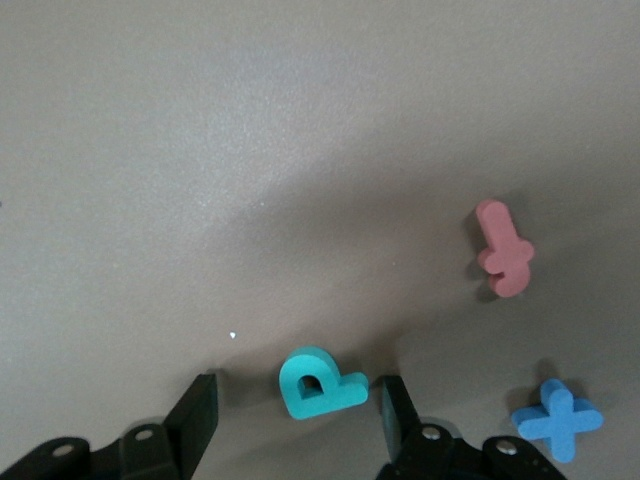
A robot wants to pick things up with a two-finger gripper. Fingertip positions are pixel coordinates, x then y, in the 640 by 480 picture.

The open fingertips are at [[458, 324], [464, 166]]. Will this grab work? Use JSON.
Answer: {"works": false, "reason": "slips"}

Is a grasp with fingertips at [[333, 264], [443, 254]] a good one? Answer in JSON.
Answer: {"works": false, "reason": "misses"}

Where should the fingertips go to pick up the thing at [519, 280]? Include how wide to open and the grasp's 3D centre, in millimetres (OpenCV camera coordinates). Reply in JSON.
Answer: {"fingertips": [[445, 250], [560, 243]], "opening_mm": 40, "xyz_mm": [63, 1, 136]}

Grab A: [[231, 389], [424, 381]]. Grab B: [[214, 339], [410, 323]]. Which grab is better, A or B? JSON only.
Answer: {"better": "A", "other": "slips"}

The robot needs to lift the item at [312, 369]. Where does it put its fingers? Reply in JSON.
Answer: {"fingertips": [[316, 319], [332, 431]]}

